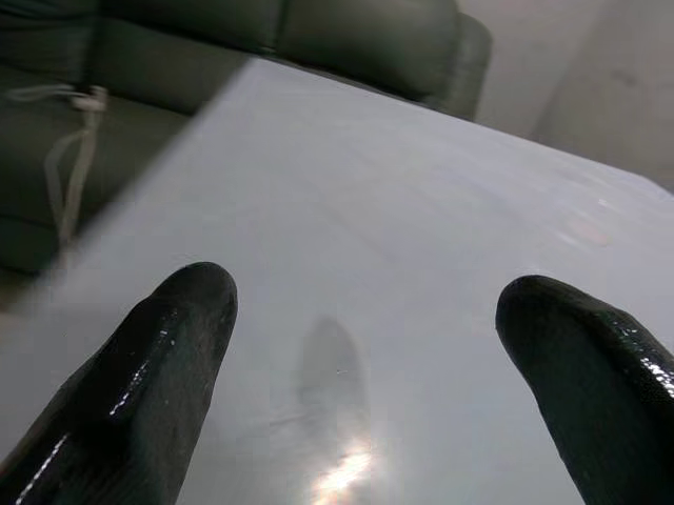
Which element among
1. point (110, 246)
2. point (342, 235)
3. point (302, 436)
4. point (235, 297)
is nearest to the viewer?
point (235, 297)

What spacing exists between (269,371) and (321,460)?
40 mm

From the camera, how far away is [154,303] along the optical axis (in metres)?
0.074

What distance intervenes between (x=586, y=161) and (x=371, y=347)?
791 millimetres

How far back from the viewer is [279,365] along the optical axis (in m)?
0.170

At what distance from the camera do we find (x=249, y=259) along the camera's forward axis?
0.227 metres

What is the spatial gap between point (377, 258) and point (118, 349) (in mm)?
216

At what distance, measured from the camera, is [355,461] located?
14.5cm

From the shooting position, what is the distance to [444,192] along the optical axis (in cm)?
43.0

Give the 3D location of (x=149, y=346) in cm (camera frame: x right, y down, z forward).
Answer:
(-2.9, 1.4, 6.4)

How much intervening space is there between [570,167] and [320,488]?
0.775 m

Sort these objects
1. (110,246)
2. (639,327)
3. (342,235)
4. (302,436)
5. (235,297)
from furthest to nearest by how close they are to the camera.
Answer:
(342,235) > (110,246) > (302,436) > (235,297) > (639,327)

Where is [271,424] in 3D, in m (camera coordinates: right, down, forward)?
(-0.025, 0.060, 0.146)

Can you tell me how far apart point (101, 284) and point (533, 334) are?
16.5 centimetres

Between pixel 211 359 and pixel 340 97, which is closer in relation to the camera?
pixel 211 359

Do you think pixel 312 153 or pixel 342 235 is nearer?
pixel 342 235

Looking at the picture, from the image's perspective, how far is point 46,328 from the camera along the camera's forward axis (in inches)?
5.87

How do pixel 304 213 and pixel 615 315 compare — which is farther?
pixel 304 213

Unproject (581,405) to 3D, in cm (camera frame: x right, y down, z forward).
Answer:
(4.1, 2.7, 7.3)

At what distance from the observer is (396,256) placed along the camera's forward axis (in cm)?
28.3

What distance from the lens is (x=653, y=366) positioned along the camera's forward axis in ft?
0.206

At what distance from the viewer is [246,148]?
0.362 m

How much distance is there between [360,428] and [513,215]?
338mm
